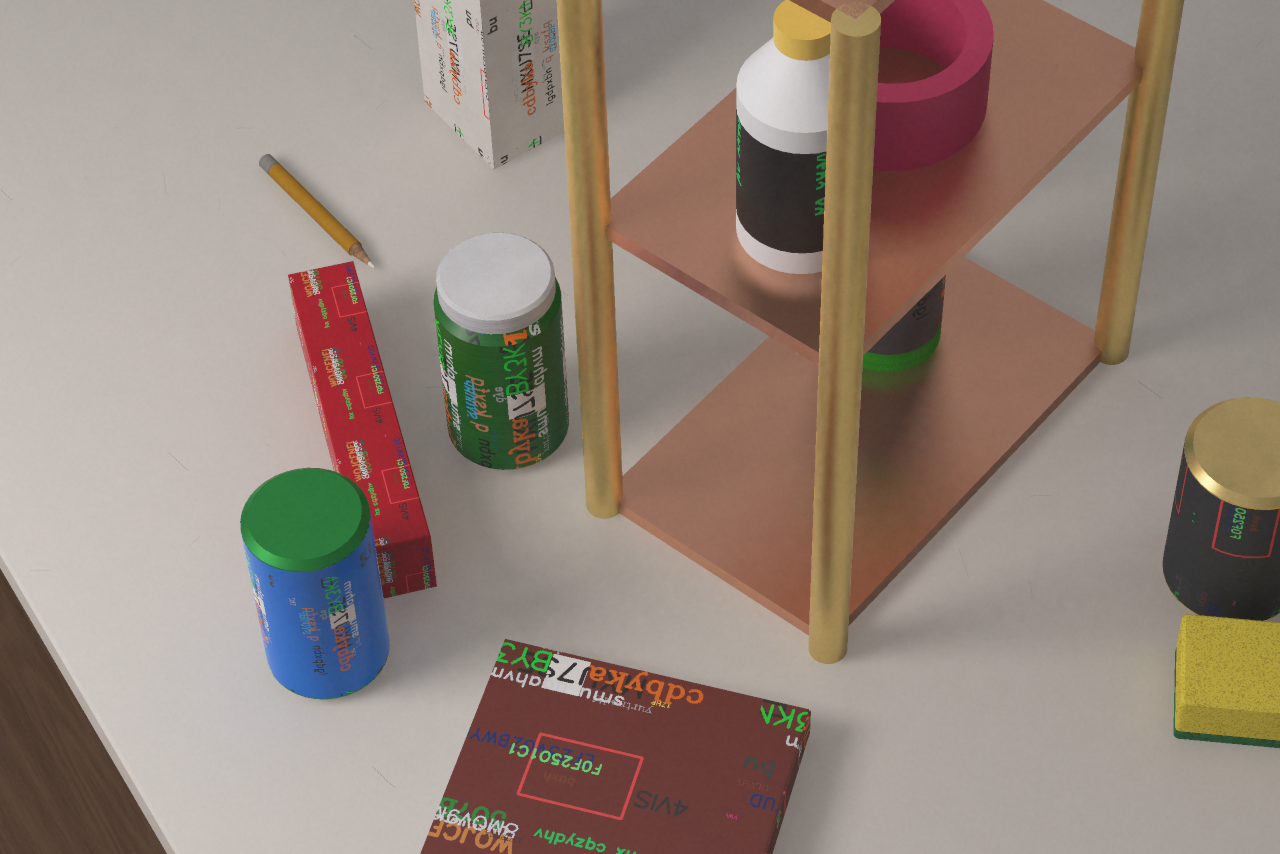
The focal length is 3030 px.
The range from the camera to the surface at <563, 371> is 1.67 m.
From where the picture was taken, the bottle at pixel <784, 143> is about 1.41 m away.
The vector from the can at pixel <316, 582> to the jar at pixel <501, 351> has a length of 0.18 m.
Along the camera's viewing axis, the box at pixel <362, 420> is 1.67 m out.
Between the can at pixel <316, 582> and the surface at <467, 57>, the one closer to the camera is the can at pixel <316, 582>.
